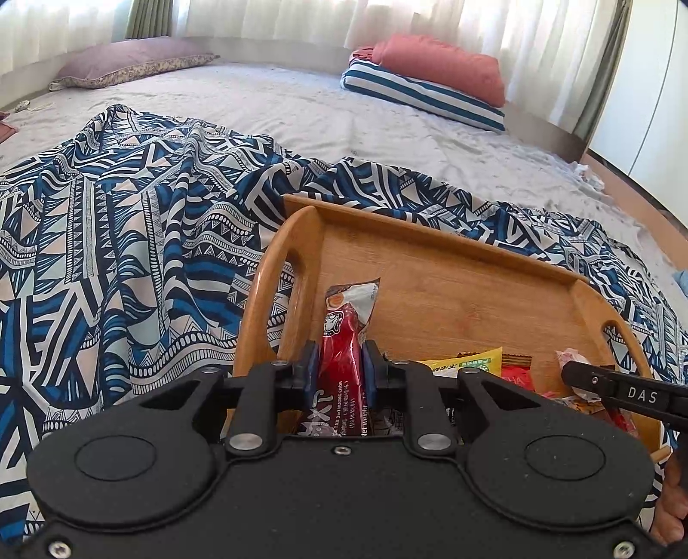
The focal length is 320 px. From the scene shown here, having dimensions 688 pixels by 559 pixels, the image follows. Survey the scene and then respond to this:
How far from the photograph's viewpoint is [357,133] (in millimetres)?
579

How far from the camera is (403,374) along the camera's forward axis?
9.6 centimetres

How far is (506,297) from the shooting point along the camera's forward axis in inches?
10.66

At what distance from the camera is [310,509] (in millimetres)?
42

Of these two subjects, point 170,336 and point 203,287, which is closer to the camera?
point 170,336

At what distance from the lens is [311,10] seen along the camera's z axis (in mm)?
1073

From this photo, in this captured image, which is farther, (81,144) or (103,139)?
(103,139)

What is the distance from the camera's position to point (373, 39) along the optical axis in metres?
1.15

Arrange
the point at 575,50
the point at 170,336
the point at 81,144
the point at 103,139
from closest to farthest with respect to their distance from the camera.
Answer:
the point at 170,336 → the point at 81,144 → the point at 103,139 → the point at 575,50

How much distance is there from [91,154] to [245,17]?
1.26m

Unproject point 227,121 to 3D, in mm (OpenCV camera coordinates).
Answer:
(-203, -265, 497)

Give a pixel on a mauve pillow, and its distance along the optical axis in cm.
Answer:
(129, 65), 75.3 cm

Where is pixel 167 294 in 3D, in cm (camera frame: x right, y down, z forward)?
(-9.9, 1.3, 16.4)

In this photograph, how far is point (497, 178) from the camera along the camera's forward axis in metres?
0.60

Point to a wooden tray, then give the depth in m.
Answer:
[429,241], 0.293 m

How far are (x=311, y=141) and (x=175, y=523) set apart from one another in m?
0.50

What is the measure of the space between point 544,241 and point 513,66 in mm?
1317

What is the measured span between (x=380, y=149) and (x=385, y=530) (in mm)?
547

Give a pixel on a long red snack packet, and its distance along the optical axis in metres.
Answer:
(344, 319), 0.154 metres

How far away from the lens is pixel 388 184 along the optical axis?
0.38 meters

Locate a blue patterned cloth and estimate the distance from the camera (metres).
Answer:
(129,258), 0.183 metres
